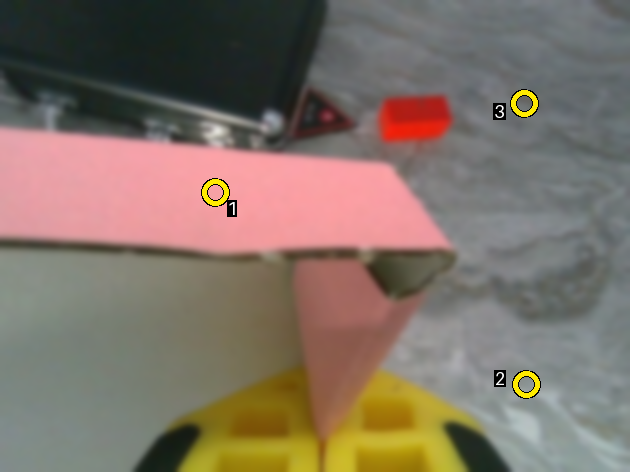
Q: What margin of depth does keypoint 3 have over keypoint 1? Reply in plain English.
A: 13.6 in farther.
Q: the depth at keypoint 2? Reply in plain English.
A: Around 12.3 in.
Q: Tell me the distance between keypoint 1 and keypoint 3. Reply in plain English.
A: I'd say 17.3 in.
